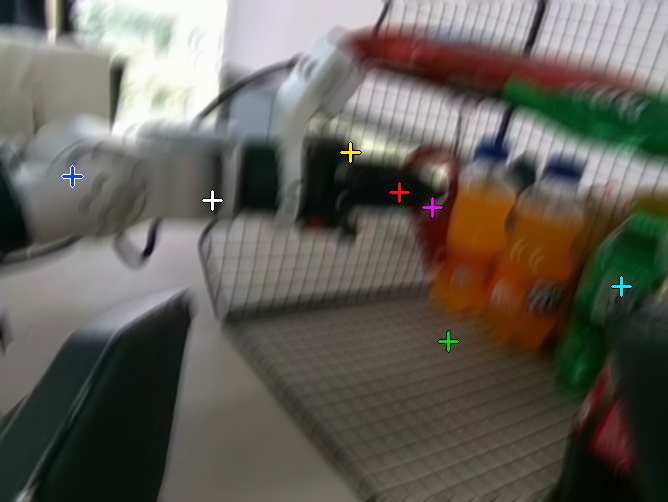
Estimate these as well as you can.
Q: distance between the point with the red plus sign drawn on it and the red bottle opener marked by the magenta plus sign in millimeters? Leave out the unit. 29
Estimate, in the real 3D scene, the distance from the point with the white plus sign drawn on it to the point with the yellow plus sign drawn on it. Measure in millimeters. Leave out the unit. 92
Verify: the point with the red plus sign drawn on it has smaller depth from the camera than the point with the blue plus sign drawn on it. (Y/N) N
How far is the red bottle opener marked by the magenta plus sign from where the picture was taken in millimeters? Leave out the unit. 392
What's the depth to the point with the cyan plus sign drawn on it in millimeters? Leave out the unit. 391
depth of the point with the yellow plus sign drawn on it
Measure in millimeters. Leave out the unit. 371
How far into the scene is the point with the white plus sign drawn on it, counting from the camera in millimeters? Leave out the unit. 349
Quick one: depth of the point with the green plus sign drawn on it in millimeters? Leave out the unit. 478
